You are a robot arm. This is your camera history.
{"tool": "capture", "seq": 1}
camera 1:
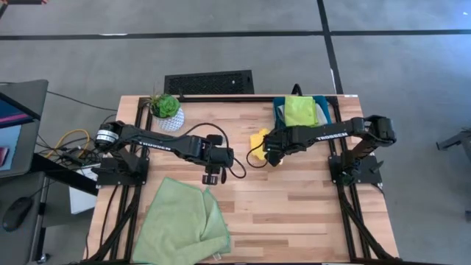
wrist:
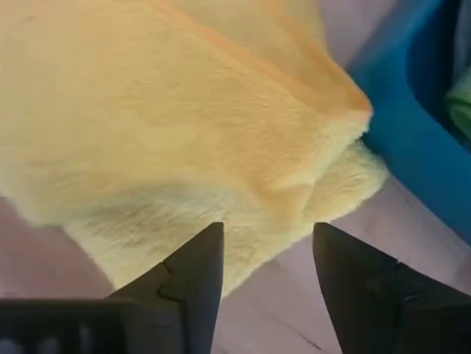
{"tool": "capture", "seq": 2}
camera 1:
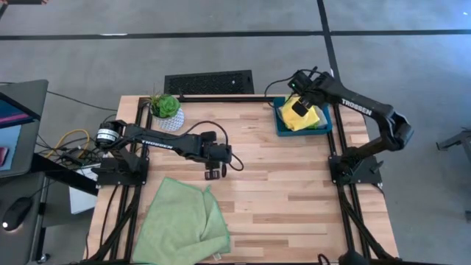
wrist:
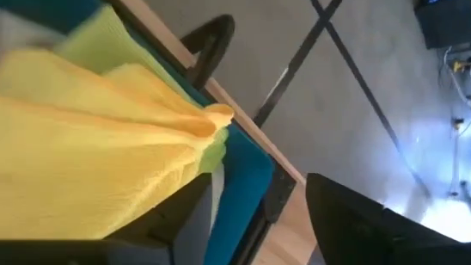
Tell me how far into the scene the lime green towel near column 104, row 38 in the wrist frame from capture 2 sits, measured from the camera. 178 mm
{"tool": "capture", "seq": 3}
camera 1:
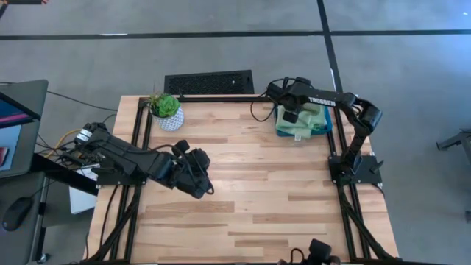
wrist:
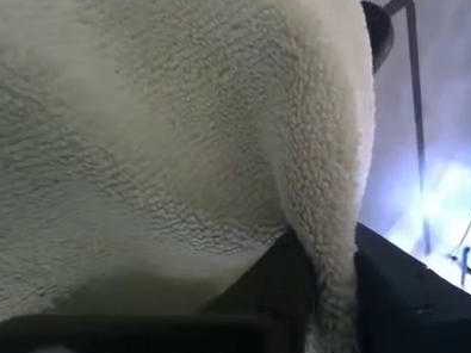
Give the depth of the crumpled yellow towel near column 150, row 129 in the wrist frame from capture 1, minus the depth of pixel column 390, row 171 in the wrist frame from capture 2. -2119 mm
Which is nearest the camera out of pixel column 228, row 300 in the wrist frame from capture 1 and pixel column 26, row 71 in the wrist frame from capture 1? Pixel column 26, row 71 in the wrist frame from capture 1
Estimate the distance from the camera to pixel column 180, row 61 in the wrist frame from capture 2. 272 mm
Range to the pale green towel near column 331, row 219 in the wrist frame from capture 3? 90 mm
